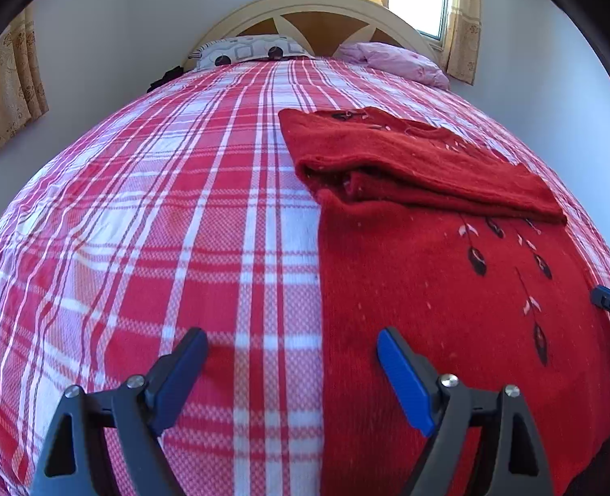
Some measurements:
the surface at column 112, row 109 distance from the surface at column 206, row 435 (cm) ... 200.0
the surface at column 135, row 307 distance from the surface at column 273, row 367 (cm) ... 8.7
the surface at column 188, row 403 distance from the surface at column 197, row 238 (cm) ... 10.6
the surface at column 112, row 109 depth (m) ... 1.136
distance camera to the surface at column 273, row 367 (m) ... 0.106
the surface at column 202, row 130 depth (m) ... 0.294
